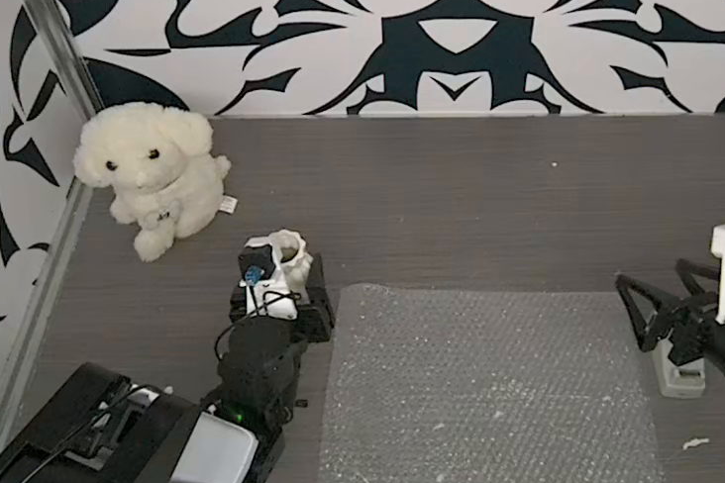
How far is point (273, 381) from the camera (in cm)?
71.5
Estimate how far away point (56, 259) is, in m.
1.122
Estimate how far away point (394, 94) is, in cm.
124.6
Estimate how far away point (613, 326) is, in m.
0.987
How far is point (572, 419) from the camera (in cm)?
90.9
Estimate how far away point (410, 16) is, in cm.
112.9
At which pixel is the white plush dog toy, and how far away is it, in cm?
(159, 168), 95.0 cm
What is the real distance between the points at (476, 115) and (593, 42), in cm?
22.8
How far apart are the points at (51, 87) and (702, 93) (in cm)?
104.0
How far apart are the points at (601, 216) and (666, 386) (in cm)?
26.7
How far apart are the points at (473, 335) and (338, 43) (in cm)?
49.7
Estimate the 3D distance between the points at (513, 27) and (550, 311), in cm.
43.2
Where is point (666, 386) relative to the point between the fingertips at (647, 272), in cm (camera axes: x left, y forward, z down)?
-5.8, 11.7, 15.2
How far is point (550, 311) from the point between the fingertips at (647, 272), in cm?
22.3
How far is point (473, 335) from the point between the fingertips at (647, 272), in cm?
26.8
